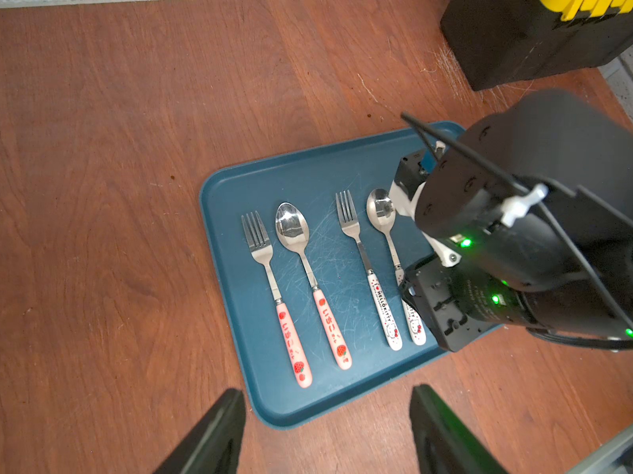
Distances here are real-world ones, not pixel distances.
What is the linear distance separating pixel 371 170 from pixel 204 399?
1.014 feet

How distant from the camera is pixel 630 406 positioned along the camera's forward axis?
320 mm

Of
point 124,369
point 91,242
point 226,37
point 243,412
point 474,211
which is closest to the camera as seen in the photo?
point 243,412

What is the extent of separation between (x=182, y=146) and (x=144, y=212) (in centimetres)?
8.7

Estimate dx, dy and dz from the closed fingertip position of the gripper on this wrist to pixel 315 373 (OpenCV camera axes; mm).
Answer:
(-6, 82, 183)

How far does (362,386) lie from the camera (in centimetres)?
27.7

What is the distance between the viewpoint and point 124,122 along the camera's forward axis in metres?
0.334

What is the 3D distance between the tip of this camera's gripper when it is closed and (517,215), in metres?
0.103

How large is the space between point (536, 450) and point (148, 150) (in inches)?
22.06

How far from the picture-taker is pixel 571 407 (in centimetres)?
30.9

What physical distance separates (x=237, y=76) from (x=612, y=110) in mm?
672

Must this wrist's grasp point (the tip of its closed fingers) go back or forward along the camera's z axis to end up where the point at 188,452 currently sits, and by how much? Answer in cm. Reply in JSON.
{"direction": "back", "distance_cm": 2.9}

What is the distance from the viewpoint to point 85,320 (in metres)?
0.269

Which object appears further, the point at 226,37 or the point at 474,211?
the point at 226,37

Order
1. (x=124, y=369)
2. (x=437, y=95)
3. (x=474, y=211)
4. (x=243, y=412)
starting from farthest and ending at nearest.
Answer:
(x=437, y=95) → (x=124, y=369) → (x=474, y=211) → (x=243, y=412)

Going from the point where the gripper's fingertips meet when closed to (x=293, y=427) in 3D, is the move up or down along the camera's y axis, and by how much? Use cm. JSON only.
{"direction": "down", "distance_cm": 11.9}

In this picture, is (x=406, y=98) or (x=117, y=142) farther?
(x=406, y=98)

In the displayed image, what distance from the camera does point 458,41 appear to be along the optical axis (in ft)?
1.409

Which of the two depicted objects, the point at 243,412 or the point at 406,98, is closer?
the point at 243,412

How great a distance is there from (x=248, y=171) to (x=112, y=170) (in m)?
0.149

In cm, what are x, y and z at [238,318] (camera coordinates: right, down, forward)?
(-8.0, 8.0, 28.2)

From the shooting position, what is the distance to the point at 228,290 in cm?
28.9

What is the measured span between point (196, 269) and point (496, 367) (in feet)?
1.206

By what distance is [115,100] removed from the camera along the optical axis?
1.116 feet

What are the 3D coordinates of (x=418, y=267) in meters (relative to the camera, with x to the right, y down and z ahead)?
(0.088, 0.025, 0.222)

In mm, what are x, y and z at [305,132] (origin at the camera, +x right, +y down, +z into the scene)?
(-13, -131, 361)

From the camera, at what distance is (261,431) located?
0.259m
